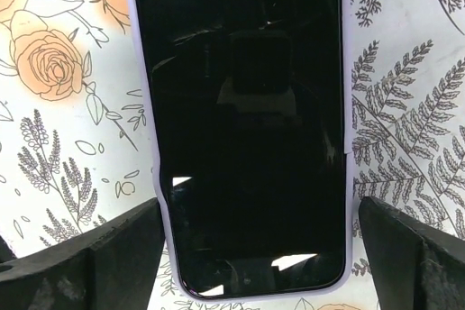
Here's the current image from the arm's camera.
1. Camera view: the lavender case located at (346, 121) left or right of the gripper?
I'd say right.
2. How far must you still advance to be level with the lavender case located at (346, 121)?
It's 0.6 inches.
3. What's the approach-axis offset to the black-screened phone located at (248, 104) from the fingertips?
About 0.7 inches, forward only.
